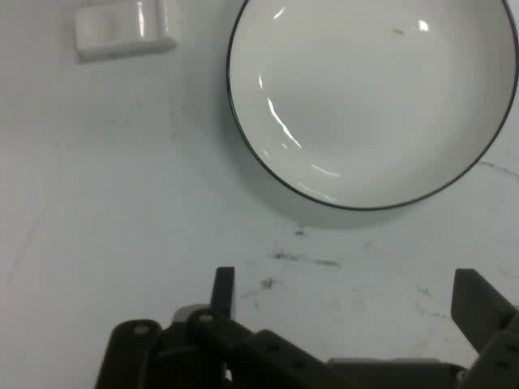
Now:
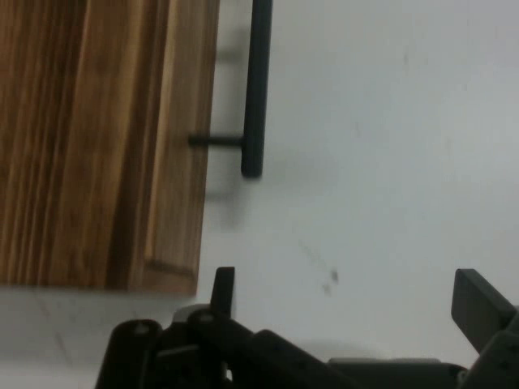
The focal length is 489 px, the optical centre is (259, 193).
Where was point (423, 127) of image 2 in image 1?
out of view
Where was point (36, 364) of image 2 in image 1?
out of view
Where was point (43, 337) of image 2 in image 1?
out of view
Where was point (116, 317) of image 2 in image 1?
out of view
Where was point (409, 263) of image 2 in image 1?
out of view
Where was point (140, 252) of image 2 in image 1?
out of view
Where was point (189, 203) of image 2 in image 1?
out of view
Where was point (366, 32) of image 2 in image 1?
out of view
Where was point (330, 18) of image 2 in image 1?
out of view
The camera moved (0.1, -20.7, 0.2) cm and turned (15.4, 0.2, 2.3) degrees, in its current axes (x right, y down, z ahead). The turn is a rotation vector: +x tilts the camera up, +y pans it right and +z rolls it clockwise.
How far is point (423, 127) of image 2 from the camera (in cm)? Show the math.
Same point in image 1: out of view, so can't triangulate
Depth: about 40.4 cm
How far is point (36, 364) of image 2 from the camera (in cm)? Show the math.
Same point in image 1: out of view, so can't triangulate
Depth: about 39.7 cm
